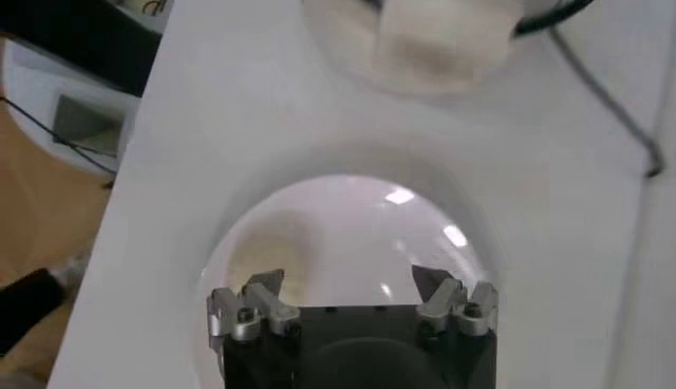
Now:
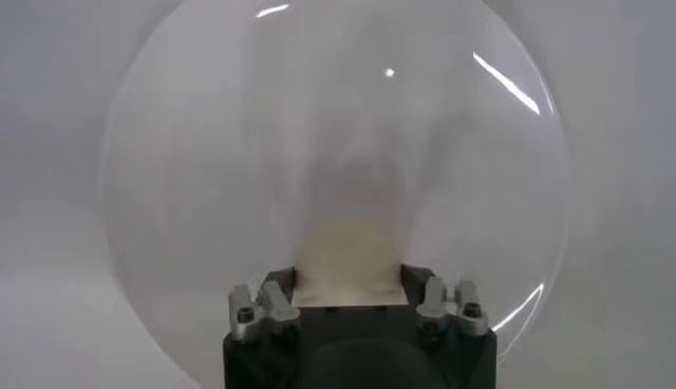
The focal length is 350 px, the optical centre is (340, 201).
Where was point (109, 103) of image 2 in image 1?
[206, 237]
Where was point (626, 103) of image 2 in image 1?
[548, 305]
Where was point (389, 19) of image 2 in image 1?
[397, 225]
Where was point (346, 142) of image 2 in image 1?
[352, 297]
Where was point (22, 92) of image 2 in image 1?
[154, 220]
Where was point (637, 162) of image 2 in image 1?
[547, 348]
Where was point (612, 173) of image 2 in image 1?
[527, 353]
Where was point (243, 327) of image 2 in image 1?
on the gripper
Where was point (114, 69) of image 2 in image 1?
[214, 216]
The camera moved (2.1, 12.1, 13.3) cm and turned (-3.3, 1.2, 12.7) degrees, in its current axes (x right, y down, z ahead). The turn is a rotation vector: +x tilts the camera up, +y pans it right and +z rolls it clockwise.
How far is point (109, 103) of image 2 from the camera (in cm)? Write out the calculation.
In image 1: (206, 237)
Lens distortion: small
With the camera's turn undone = (206, 237) rotated by (3.3, -1.2, -12.7) degrees = (208, 246)
Disparity in y = 246 − 103 = 143 px
Pixels from centre = 246 − 201 = 45 px
Depth = (focal length × move down − pixels from centre × move ahead) ÷ disparity = (350 × 12.1 − 45 × 13.3) ÷ 143 = (4235 − 598.5) ÷ 143 = 3636.5 ÷ 143 = 25.4 cm
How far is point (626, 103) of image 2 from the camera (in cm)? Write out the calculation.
In image 1: (548, 305)
Lens distortion: small
With the camera's turn undone = (548, 305) rotated by (3.3, -1.2, -12.7) degrees = (551, 236)
Disparity in y = 236 − 103 = 133 px
Pixels from centre = 236 − 201 = 35 px
Depth = (focal length × move down − pixels from centre × move ahead) ÷ disparity = (350 × 12.1 − 35 × 13.3) ÷ 133 = (4235 − 465.5) ÷ 133 = 3769.5 ÷ 133 = 28.3 cm
